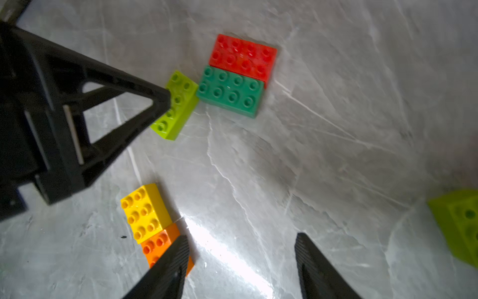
(1) Which direction, right or left, would you tug the orange brick at (160, 246) to get it farther from the middle of the image?
Solution: left
(2) The yellow brick at (144, 212) would fall on which page of a book spread, left or right, if the image is printed mirrored?
Solution: right
(3) Would you be wrong to say the orange brick at (160, 246) is in neither the centre nor the left of the picture?
Solution: yes
(4) To get the yellow brick at (144, 212) centred in the shot as soon as possible, should the camera turn right or left?
Solution: left
